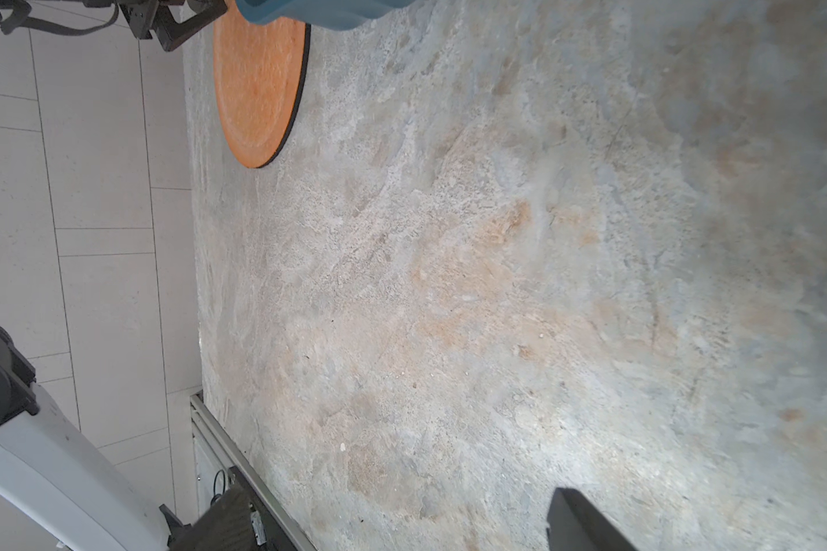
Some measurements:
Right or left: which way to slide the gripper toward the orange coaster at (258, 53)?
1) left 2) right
1

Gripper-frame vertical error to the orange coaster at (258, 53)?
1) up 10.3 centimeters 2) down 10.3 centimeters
1

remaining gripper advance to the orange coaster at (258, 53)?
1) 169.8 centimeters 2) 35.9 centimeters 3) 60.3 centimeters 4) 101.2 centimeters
2

